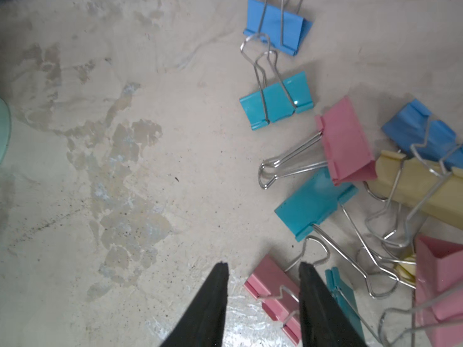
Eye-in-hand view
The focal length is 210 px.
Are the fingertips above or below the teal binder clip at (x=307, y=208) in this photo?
below
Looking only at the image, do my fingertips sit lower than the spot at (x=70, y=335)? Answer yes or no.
no
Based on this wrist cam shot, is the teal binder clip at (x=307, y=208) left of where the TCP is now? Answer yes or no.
no
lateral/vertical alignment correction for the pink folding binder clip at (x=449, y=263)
3.5 inches right, 0.0 inches up
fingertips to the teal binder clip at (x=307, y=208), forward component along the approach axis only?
2.0 inches
